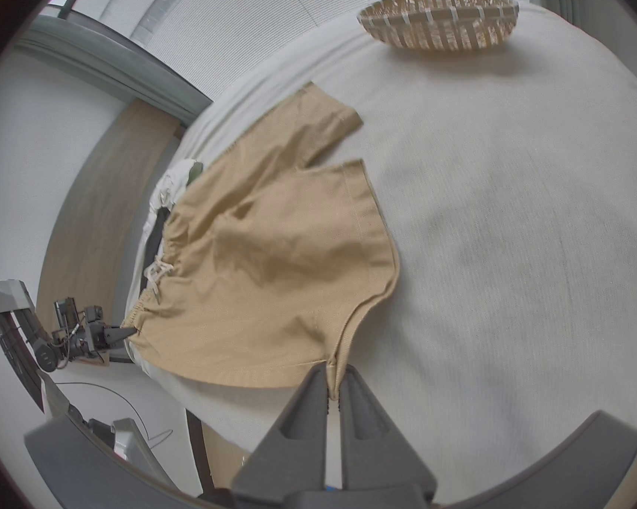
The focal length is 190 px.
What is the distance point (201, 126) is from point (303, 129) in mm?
920

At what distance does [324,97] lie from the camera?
0.892 ft

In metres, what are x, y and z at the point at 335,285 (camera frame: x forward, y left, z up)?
(0.159, -0.014, -0.026)

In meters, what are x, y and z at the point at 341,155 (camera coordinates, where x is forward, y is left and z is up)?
(0.210, -0.026, 0.115)

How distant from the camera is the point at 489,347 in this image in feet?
0.30

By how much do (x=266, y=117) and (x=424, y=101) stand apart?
31.8 centimetres

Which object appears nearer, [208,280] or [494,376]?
[494,376]

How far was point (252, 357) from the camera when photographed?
0.17m

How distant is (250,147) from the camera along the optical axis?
339mm

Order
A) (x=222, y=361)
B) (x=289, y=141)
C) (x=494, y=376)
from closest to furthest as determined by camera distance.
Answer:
(x=494, y=376) → (x=222, y=361) → (x=289, y=141)

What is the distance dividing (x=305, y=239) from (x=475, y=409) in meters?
0.19

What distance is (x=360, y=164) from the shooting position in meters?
0.19

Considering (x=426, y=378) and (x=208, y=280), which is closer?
(x=426, y=378)

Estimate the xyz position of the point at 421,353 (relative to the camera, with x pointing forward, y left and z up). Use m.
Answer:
(0.116, -0.073, -0.070)

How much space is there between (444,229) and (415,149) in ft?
0.29

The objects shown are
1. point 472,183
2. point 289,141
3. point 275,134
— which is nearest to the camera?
point 472,183

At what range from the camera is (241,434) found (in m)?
0.18

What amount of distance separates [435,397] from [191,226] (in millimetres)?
430

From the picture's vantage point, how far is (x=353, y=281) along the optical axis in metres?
0.15

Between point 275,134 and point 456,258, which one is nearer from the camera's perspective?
point 456,258

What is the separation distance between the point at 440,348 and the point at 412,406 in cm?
4.9

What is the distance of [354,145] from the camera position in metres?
0.20

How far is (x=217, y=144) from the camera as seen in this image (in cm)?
49.6
